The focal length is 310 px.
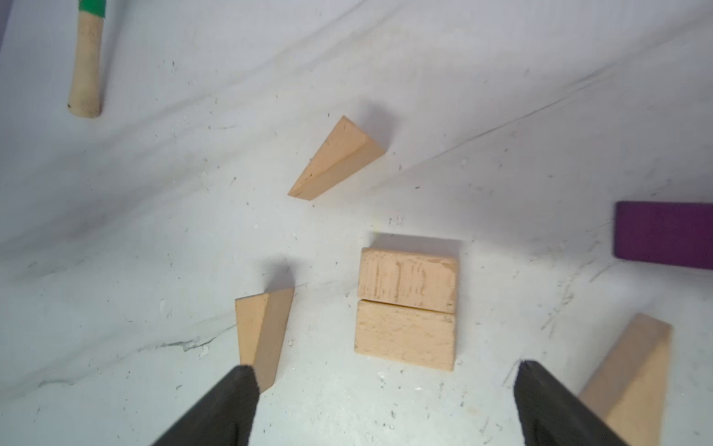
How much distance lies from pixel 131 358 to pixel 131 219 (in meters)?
0.112

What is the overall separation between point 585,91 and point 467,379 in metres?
0.174

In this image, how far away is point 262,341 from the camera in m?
0.208

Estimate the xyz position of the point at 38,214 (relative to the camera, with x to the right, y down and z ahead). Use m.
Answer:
(-0.329, -0.010, 0.350)

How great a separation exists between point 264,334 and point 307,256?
0.054 metres

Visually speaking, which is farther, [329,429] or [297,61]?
[297,61]

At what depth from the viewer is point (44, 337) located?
0.327m

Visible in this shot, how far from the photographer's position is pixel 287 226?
237 mm

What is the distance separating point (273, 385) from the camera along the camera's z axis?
230 millimetres

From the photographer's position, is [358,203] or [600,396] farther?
[358,203]

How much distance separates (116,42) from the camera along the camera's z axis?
331 mm

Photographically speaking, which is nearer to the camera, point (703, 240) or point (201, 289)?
point (703, 240)

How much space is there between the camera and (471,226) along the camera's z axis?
0.187 m

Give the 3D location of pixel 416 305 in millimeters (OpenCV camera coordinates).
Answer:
(36, 45, 182)

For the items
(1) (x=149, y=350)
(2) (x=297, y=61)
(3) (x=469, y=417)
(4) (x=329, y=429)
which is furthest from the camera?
(1) (x=149, y=350)

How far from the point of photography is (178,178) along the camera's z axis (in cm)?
28.2

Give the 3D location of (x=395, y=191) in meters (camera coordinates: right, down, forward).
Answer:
(0.027, -0.021, 0.207)

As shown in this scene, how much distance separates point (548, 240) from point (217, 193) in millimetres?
246

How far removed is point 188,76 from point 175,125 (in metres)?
0.043

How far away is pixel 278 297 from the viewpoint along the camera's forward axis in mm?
214

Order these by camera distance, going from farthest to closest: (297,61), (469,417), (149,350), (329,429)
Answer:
(149,350)
(297,61)
(329,429)
(469,417)

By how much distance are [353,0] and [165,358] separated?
0.305 meters

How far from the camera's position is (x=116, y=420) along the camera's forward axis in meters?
0.282
